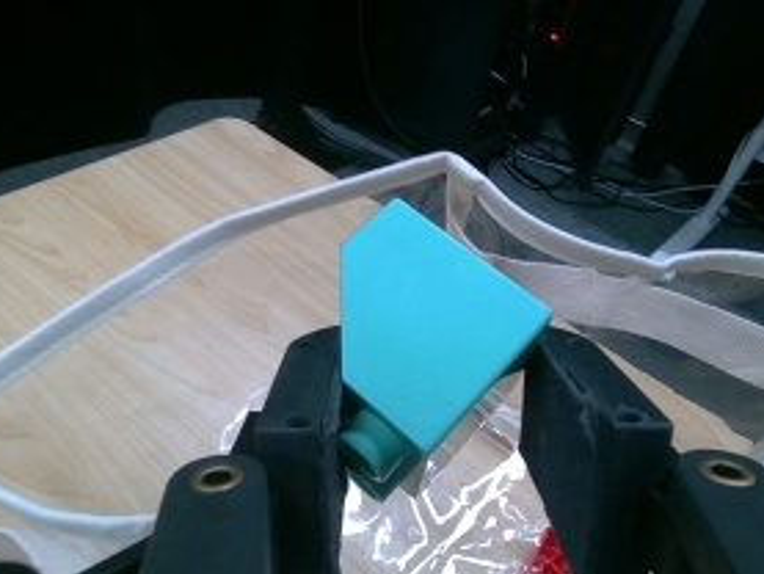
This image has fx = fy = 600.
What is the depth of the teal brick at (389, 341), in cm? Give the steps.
Physical size ≈ 2.6 cm
Endpoints: (340, 299), (470, 410)
Apparent size = √((470 - 340)² + (410 - 299)²) = 171 px
Depth = focal length × physical size / apparent size = 600 × 2.6 / 171 = 9.1 cm
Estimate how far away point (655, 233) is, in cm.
174.5
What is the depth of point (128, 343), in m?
0.40
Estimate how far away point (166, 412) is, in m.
0.37
